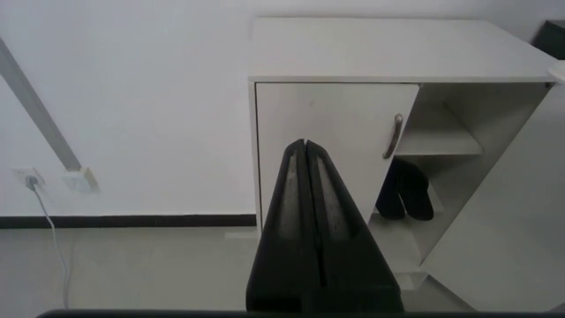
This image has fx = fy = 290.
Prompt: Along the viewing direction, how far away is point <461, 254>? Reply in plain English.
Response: Point <461, 254> appears at a camera distance of 30.6 inches.

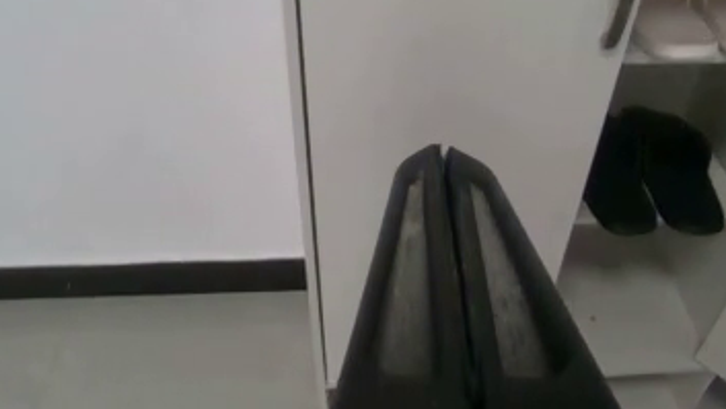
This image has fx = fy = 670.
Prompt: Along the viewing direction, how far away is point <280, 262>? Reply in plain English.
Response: Point <280, 262> appears at a camera distance of 42.6 inches.

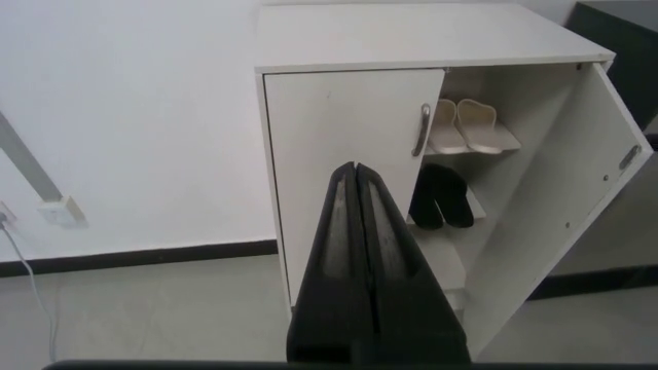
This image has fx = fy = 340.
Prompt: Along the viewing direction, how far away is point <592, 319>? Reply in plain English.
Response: Point <592, 319> appears at a camera distance of 41.9 inches.

